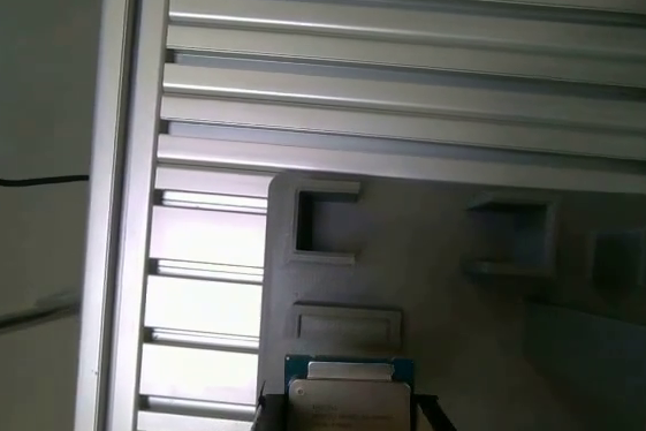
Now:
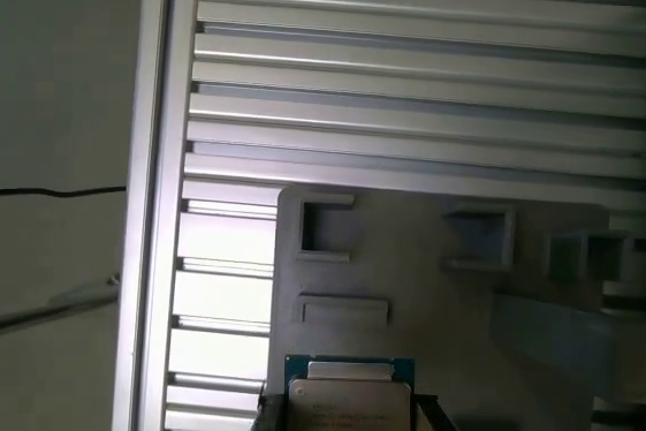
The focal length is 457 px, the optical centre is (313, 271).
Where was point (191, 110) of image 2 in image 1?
[166, 83]
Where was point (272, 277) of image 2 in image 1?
[262, 282]
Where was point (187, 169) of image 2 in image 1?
[160, 154]
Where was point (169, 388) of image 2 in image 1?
[141, 414]
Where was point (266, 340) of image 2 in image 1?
[255, 356]
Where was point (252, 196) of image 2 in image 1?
[238, 186]
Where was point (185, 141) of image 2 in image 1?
[159, 120]
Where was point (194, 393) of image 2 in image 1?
[169, 418]
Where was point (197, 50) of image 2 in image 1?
[173, 11]
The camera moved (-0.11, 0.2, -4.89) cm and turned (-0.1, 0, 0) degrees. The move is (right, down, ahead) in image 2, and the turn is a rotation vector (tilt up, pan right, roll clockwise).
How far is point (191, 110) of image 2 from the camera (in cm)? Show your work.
Same point in image 1: (166, 83)
Lens distortion: small
Corrected for the turn = (166, 83) rotated by (0.1, 0, 0) degrees = (166, 82)
Parallax in y = 82 - 110 = -28 px
Pixels from centre = 82 - 271 = -189 px
Depth = (focal length * move down - pixels from centre * move ahead) / parallax = (457 * 0.2 - (-189) * (-4.89)) / (-28) = (91.4 - 924.21) / (-28) = -832.81 / (-28) = 29.7 cm
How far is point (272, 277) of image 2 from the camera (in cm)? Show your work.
Same point in image 1: (262, 282)
Lens distortion: small
Corrected for the turn = (262, 282) rotated by (0.1, 0, 0) degrees = (262, 281)
Parallax in x = 262 - 272 = -10 px
Pixels from centre = 262 - 313 = -51 px
Depth = (focal length * move right - pixels from centre * move ahead) / parallax = (457 * (-0.11) - (-51) * (-4.89)) / (-10) = (-50.27 - 249.39) / (-10) = -299.66 / (-10) = 30.0 cm
